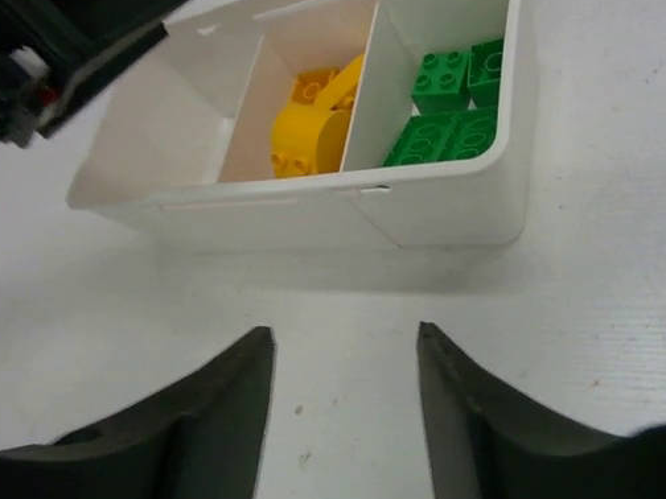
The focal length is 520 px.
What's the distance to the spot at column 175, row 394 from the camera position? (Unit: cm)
approx. 9.7 centimetres
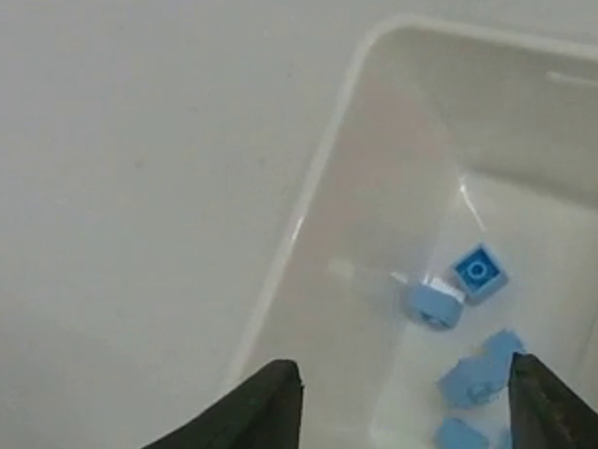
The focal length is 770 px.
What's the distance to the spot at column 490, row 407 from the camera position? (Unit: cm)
approx. 27.3 centimetres
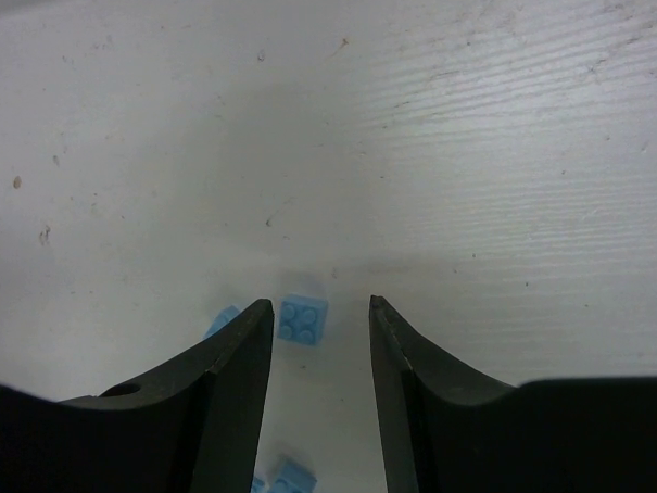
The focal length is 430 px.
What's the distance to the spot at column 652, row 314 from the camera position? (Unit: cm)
approx. 14.4 centimetres
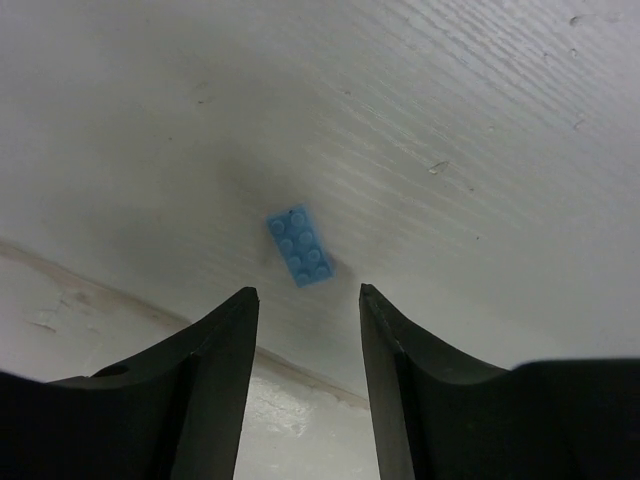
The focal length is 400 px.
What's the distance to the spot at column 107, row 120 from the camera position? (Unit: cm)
approx. 13.4 centimetres
